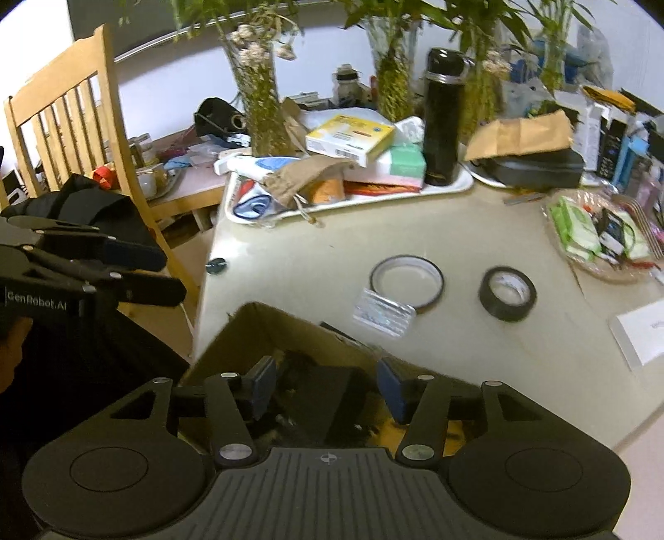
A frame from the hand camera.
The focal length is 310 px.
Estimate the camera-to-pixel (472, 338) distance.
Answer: 30.8 cm, roughly.
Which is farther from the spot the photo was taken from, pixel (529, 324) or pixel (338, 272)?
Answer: It would be pixel (338, 272).
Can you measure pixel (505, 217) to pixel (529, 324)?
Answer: Straight line: 21.1 cm.
